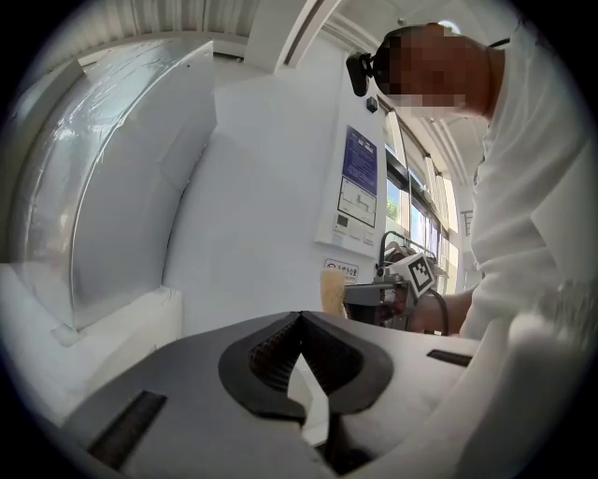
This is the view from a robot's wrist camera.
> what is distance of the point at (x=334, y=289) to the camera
21.6cm
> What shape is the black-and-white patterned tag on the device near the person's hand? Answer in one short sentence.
The tag is square.
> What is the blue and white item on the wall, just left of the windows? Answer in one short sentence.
It is a poster or notice.
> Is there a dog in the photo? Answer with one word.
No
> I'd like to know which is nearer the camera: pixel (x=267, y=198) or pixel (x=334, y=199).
pixel (x=267, y=198)
